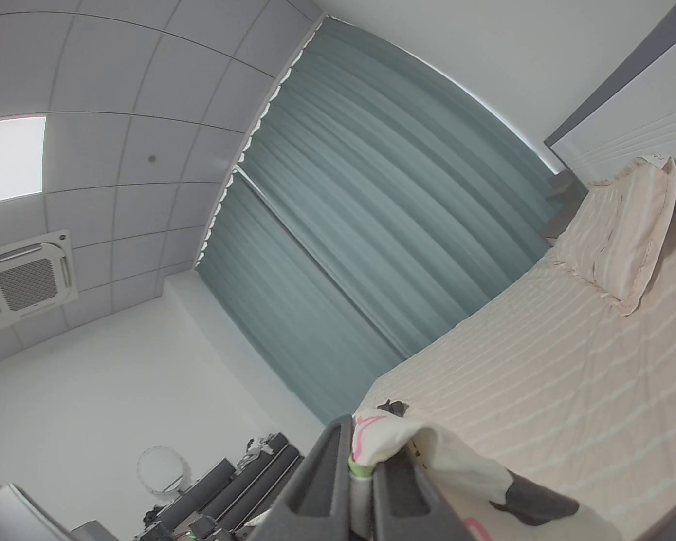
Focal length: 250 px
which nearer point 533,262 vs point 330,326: point 533,262
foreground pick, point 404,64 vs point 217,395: point 404,64
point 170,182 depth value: 201cm
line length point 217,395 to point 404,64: 365cm
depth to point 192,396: 240cm
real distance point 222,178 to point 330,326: 192cm
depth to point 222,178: 251cm
